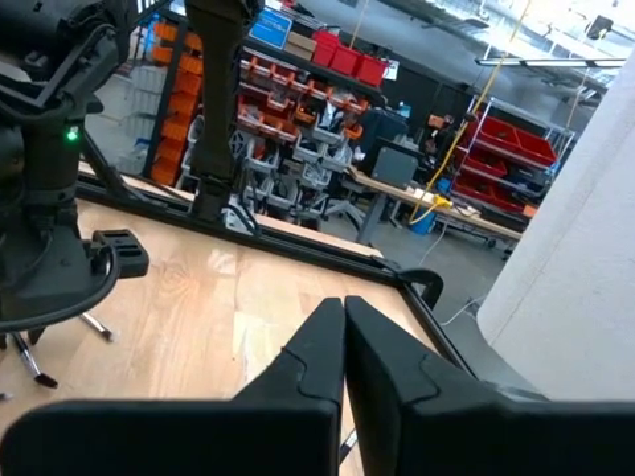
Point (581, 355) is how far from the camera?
0.217 m.
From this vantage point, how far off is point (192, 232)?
0.666 m.
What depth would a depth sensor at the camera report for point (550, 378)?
0.227 m.
